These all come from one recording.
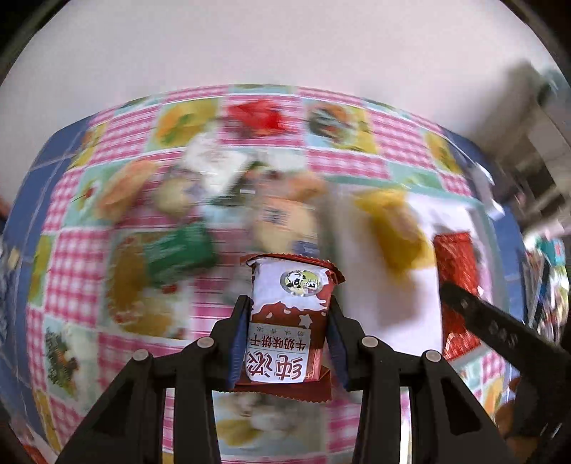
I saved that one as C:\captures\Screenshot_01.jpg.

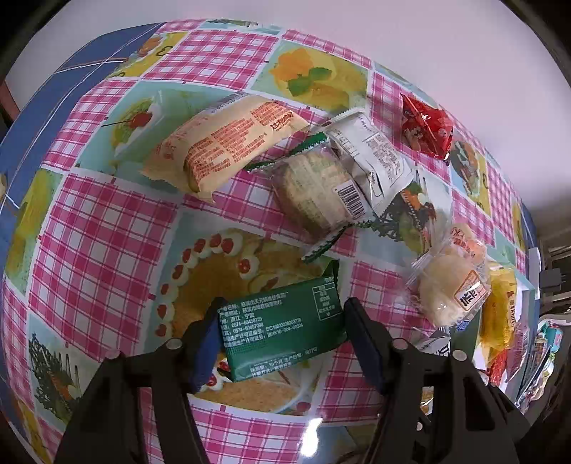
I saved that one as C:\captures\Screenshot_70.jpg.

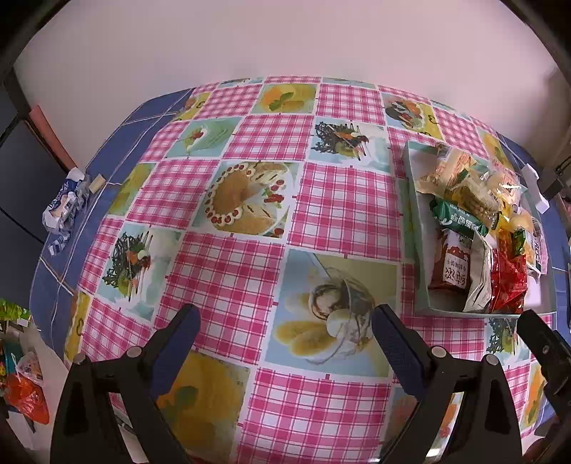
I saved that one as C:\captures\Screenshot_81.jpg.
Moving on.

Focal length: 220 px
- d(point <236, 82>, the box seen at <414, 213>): 48 cm
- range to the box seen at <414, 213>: 21 cm
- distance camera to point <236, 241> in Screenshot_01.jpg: 22 cm
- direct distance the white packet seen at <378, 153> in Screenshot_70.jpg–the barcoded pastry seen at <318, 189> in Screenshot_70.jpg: 7 cm
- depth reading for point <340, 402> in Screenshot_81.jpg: 15 cm
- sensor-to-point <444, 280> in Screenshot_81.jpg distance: 17 cm
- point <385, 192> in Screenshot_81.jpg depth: 25 cm
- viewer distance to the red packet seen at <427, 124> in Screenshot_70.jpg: 15 cm
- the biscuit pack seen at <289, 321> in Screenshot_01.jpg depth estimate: 10 cm
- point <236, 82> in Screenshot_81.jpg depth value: 41 cm
